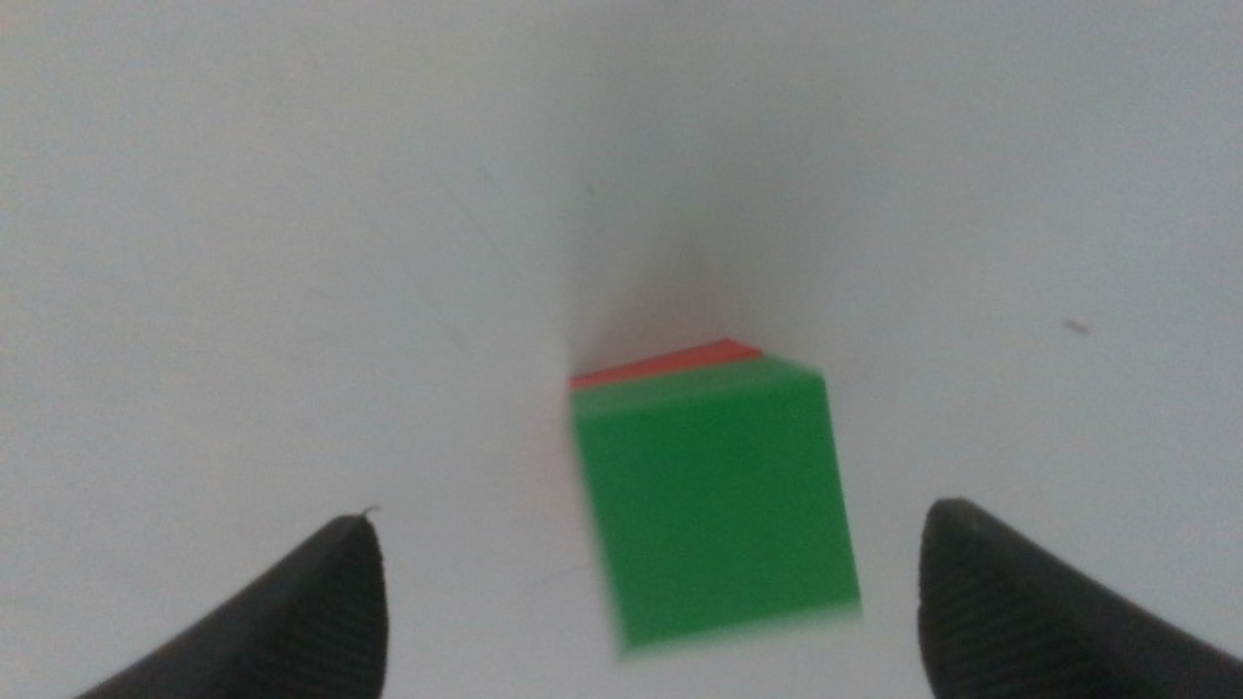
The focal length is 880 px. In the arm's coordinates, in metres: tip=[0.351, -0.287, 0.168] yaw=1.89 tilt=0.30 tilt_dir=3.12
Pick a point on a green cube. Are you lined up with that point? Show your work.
Green cube: at (705, 439)
Going straight down, the gripper lands at: (590, 419)
Error right in the image ≈ 0.018 m
Error up in the image ≈ 0.009 m, after correcting for the viewing angle (in raw pixels, the point is below the landing spot)
Image right, in the arm's axes = (cos(yaw), sin(yaw)) = (cos(1.89), sin(1.89)) = (-0.314, 0.949)
Image up, in the arm's axes = (-sin(yaw), cos(yaw)) = (-0.949, -0.314)
Move = error right · image right + error up · image up = 0.018 · (-0.314, 0.949) + 0.009 · (-0.949, -0.314) = (-0.014, 0.014) m
Target = tip + move = (0.351, -0.287) + (-0.014, 0.014) = (0.337, -0.273) m
Length of the move = √((-0.014)² + 0.014²) = 0.01980 m
Lined up (within 0.02 m)? 0.01980 < 0.02, so yes
